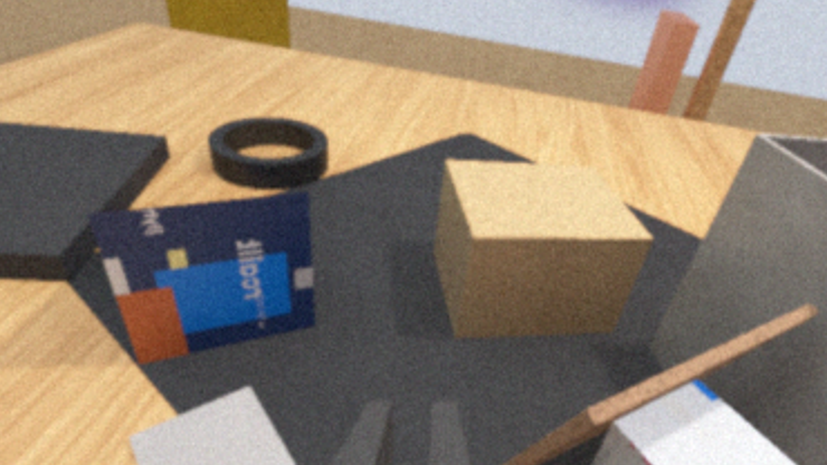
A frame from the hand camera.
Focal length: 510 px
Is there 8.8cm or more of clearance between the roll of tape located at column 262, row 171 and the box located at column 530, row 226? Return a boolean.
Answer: True
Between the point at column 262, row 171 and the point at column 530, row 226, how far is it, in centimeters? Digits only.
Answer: 24.4
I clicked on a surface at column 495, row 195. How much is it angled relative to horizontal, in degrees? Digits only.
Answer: 0
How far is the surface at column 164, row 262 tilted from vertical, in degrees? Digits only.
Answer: 0
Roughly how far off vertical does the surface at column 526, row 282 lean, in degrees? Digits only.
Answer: 0
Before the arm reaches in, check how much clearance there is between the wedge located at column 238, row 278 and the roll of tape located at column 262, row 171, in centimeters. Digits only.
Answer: 1.0
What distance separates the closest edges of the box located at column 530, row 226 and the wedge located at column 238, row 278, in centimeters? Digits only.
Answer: 8.4
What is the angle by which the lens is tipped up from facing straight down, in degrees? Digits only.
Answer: 57
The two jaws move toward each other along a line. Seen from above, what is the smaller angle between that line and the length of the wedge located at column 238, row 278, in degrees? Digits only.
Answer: 64
